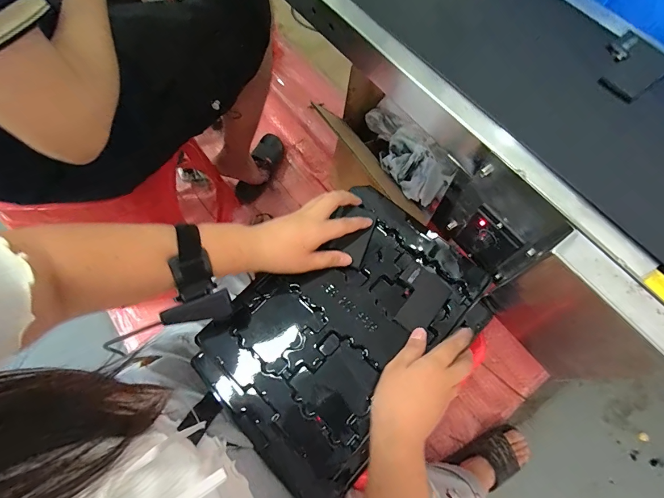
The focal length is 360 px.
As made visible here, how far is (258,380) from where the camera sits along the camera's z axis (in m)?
0.402

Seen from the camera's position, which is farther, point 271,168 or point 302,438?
point 271,168

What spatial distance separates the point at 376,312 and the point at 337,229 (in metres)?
0.108

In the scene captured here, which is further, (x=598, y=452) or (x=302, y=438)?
(x=598, y=452)

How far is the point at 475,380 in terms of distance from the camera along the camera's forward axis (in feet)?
3.199

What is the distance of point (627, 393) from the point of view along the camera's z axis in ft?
3.345

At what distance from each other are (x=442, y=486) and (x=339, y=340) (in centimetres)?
48.4

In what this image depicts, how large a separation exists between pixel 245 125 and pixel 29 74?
0.645m

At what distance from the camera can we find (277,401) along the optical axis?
15.73 inches

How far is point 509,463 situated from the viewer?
0.889 m

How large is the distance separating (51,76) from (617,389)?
1390 mm

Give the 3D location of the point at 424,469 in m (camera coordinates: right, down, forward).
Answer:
(0.079, 0.189, 0.316)

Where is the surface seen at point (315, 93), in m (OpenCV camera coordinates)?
(-0.064, -0.605, 1.402)

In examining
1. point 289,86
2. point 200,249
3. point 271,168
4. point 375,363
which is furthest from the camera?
point 289,86

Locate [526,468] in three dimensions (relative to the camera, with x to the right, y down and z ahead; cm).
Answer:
(50.6, 57.0, 95.6)

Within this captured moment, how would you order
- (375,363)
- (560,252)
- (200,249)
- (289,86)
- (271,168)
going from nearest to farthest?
(560,252)
(200,249)
(375,363)
(271,168)
(289,86)

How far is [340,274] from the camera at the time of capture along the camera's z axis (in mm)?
455

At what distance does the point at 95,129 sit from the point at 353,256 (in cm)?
32.7

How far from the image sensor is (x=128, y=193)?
0.643m

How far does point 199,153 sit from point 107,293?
821mm

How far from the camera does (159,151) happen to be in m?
0.645

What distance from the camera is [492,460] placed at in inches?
34.48

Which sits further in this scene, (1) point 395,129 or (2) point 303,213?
(1) point 395,129
